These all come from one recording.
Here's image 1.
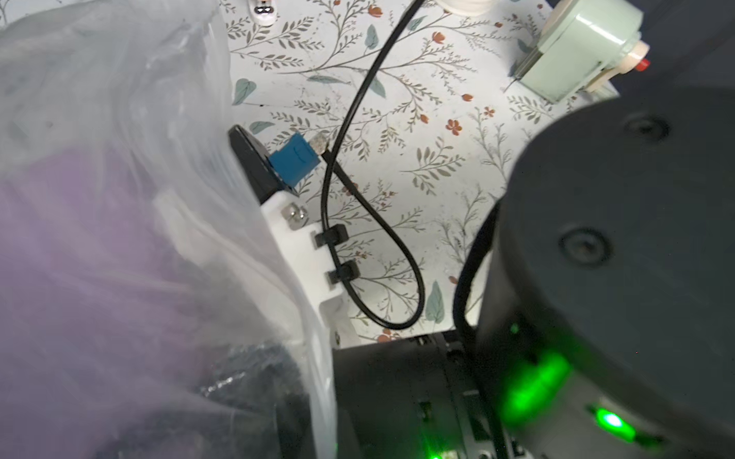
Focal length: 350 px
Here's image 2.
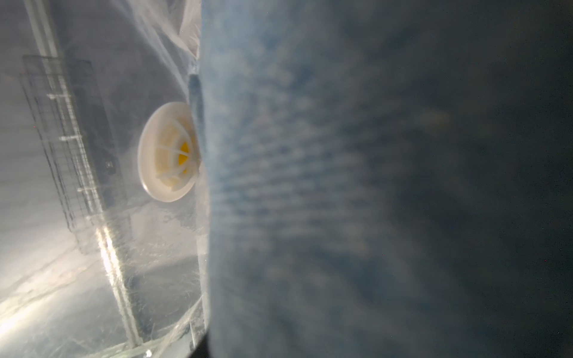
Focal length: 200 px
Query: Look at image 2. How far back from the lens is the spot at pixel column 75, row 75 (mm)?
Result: 465mm
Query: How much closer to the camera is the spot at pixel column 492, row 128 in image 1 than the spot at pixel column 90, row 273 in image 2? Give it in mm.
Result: 196mm
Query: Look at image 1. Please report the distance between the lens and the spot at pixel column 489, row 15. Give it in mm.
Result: 418mm
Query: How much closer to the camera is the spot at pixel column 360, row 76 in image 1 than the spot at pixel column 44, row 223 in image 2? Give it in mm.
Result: 156mm
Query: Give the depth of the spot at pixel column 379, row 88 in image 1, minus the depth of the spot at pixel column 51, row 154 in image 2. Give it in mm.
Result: -129mm
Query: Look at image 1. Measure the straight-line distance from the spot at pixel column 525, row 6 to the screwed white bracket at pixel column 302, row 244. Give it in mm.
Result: 443mm
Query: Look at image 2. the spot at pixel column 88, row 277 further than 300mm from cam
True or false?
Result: true
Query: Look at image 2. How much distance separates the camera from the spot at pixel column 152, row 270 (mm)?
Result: 622mm
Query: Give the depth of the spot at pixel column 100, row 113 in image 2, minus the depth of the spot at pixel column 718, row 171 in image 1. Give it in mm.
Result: 439mm
